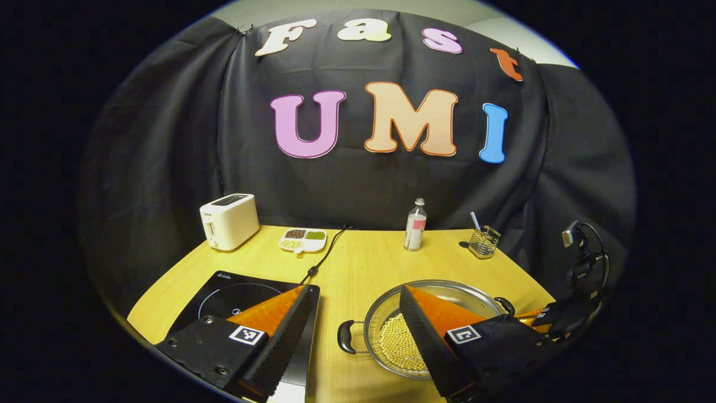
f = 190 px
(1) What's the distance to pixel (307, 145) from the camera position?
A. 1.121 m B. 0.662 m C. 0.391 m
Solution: B
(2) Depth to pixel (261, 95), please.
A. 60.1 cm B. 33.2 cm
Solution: A
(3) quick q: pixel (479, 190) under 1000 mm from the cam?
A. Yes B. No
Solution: A
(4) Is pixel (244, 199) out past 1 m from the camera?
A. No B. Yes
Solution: A
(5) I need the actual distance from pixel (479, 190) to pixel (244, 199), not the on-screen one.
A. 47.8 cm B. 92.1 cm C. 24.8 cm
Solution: B
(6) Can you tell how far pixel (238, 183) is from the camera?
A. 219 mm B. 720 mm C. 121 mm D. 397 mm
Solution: B
